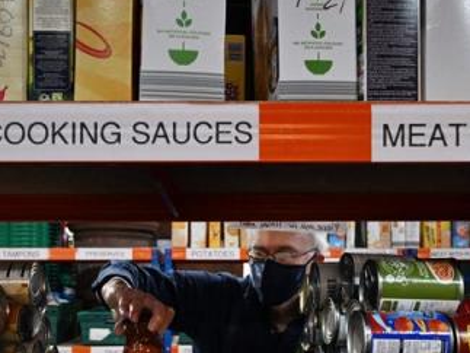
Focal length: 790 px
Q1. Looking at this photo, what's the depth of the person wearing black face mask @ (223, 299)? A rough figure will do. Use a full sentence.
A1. From the lens, the person wearing black face mask @ (223, 299) is about 1.9 meters away.

